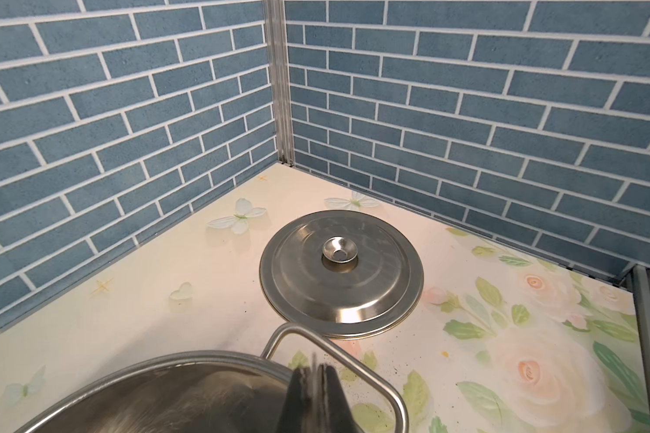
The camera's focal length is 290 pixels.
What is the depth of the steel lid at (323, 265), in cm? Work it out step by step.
Physical size ≈ 25.4 cm
Edges: (267, 244), (416, 302)
Size in the image = √((416 - 267)² + (302 - 244)²) = 160 px
Distance from the camera = focal length × physical size / size in the image = 290 × 25.4 / 160 = 46.0 cm
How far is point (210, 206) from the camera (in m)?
0.614
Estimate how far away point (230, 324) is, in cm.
40.8
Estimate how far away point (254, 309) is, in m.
0.425
